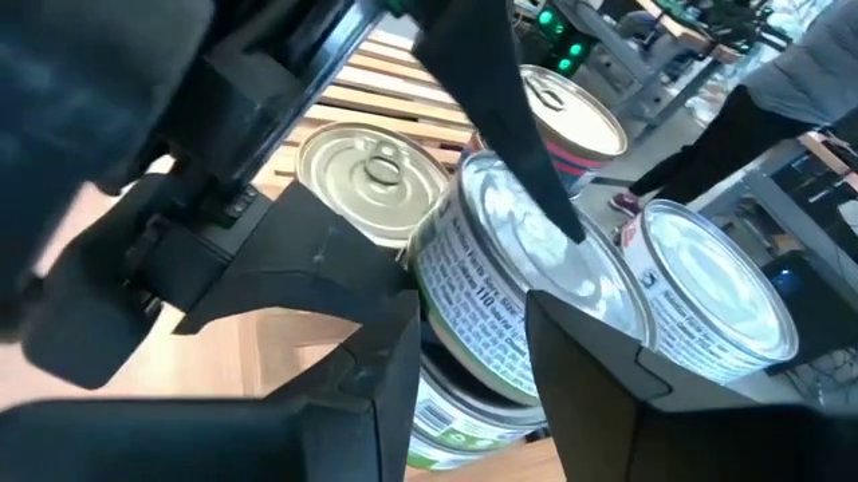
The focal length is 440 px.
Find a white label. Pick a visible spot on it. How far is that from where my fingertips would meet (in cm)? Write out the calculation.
Where the fingertips would meet: at (470, 314), depth ≈ 10.9 cm
White label: at (692, 343), depth ≈ 17.8 cm
Ahead = object depth - fingertip depth = 17.8 - 10.9 = 6.9 cm
Right of the fingertips ≈ 9.9 cm
Down from the fingertips ≈ 2.4 cm
Straight-line distance = √(ahead² + right² + down²) = √(6.9² + 9.9² + 2.4²) = 12.3 cm
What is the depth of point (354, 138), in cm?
23.5
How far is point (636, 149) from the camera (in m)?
3.08
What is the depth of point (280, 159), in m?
0.26
